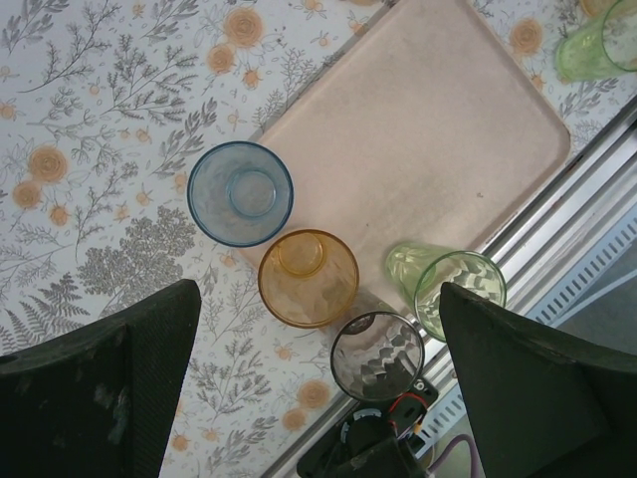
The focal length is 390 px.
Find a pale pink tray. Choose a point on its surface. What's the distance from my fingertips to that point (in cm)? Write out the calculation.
Where the fingertips would meet: at (318, 289), depth ≈ 14.9 cm
Pale pink tray: at (425, 138), depth ≈ 45.4 cm
Ahead = object depth − fingertip depth = 45.4 − 14.9 = 30.5 cm
Right of the fingertips ≈ 12.8 cm
Down from the fingertips ≈ -13.6 cm
Total distance = √(ahead² + right² + down²) = √(30.5² + 12.8² + (-13.6)²) = 35.8 cm
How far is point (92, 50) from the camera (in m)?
0.412
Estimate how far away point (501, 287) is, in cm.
33.7
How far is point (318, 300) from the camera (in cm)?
37.7
